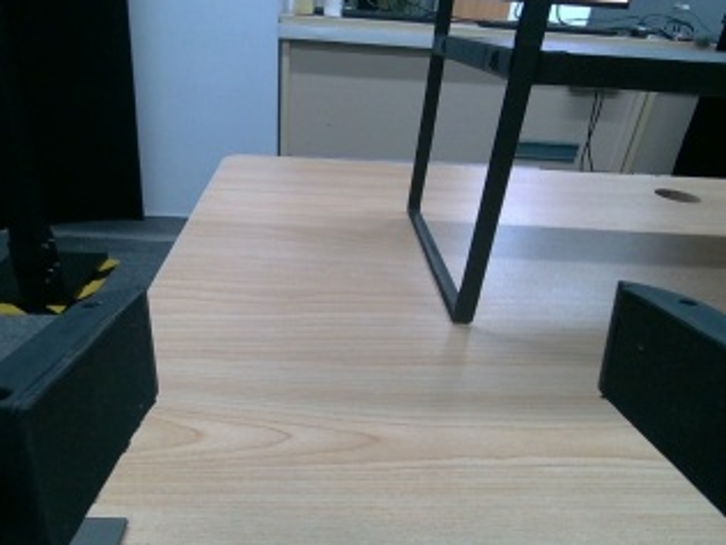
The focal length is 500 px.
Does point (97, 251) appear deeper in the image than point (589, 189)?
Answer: yep
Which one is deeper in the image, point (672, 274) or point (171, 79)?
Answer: point (171, 79)
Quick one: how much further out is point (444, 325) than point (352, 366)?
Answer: around 5.0 centimeters
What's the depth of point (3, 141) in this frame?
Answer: around 116.4 centimeters
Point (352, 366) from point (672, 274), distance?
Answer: around 30.8 centimeters
